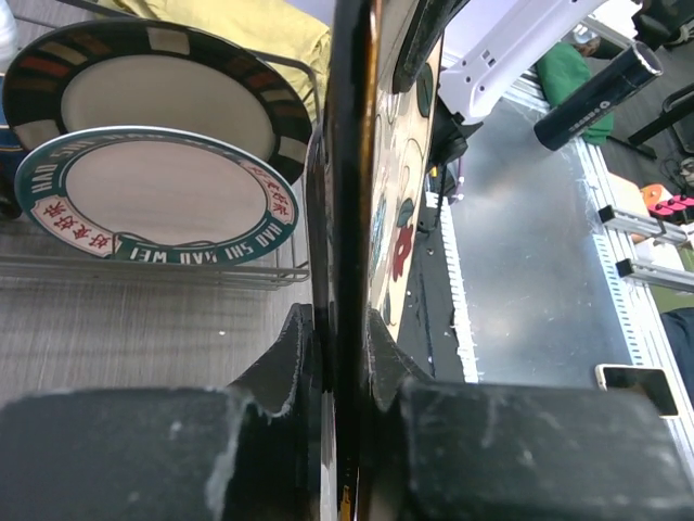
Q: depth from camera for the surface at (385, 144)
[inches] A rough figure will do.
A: 7 inches
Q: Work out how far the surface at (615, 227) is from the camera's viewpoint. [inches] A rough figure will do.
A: 33 inches
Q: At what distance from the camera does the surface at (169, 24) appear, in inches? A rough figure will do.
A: 10 inches
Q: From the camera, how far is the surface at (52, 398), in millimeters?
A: 33 millimeters
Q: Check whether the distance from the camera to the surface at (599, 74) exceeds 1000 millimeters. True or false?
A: false
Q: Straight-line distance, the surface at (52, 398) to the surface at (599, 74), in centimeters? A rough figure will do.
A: 89 centimeters
